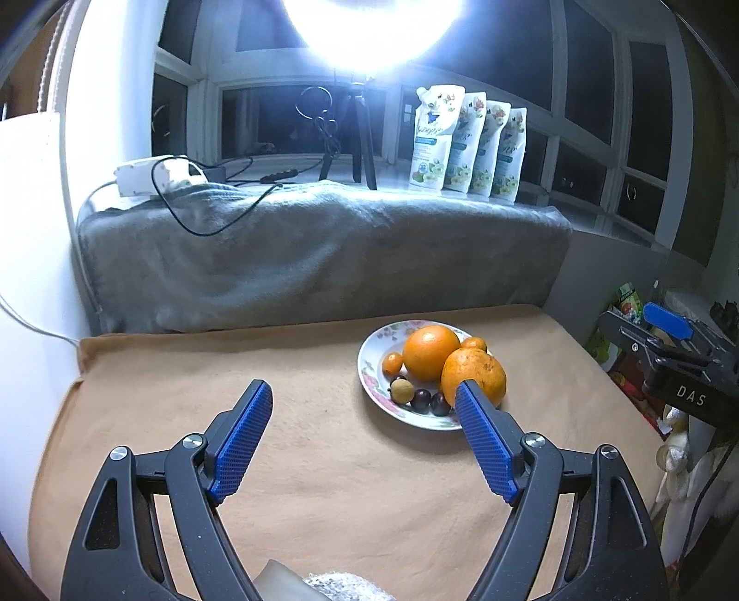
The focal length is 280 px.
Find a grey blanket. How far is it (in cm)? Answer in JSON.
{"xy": [323, 249], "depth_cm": 33.6}
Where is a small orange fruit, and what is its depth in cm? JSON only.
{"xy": [393, 363], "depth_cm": 33.2}
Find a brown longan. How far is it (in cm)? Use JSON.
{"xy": [400, 391], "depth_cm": 28.4}
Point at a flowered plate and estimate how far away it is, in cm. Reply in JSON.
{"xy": [369, 370], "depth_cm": 32.2}
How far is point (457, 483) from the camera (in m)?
0.224
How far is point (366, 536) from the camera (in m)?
0.180
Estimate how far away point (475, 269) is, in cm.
41.9
